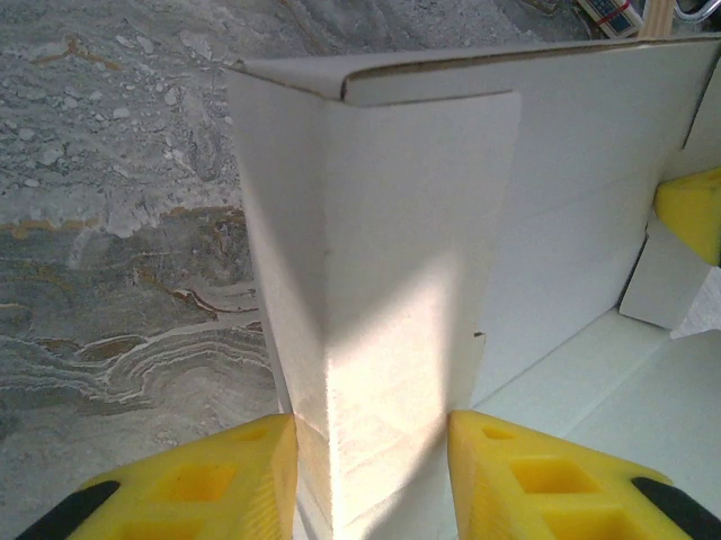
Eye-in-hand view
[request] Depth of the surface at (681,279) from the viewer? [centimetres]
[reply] ~20.6 centimeters
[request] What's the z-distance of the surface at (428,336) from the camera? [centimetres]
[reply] ~8.1 centimeters
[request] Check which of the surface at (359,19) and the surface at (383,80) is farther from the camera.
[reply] the surface at (359,19)
